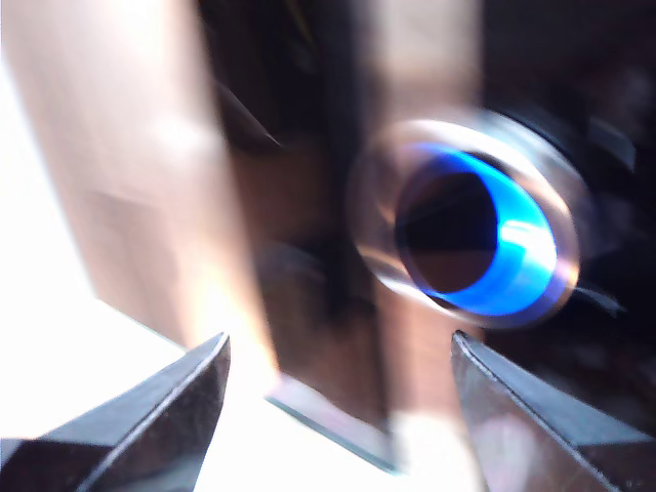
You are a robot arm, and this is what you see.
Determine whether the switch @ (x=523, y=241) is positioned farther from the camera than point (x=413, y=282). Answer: No
